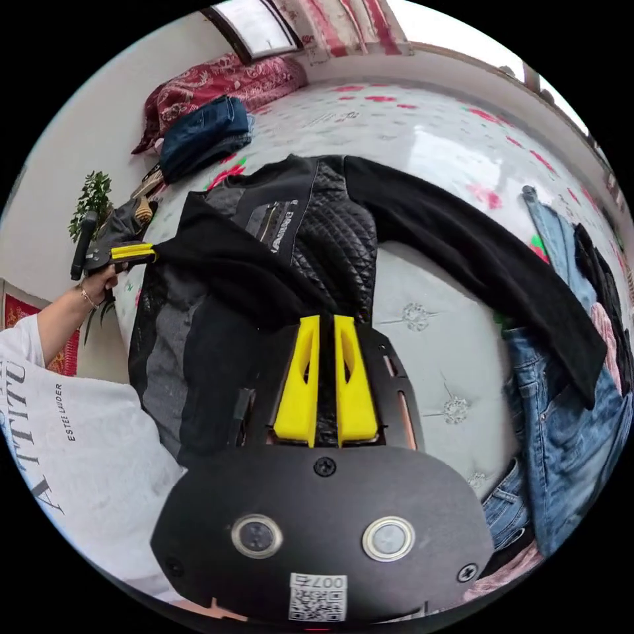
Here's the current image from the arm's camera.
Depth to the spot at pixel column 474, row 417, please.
About 5.9 inches.
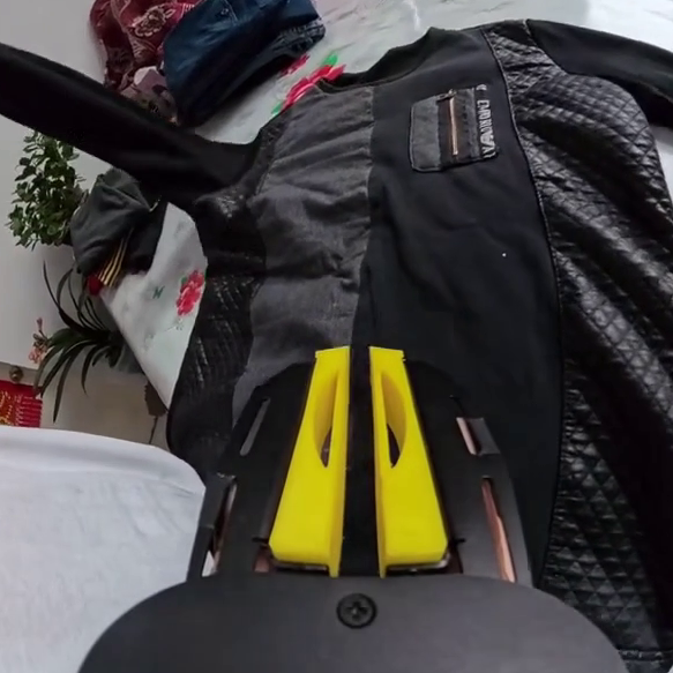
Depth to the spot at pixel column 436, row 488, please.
About 2.6 inches.
